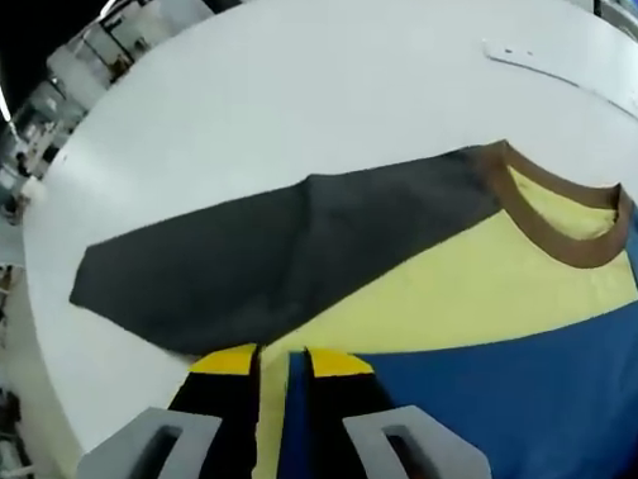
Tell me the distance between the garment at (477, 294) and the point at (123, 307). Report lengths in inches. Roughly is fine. 11 inches
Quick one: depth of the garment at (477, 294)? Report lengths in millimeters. 125 millimeters
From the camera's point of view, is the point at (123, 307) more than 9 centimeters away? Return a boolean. true
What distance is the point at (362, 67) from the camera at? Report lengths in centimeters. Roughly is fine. 25 centimeters
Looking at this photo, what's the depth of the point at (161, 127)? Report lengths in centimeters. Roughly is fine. 35 centimeters
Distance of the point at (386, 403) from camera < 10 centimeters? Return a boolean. true
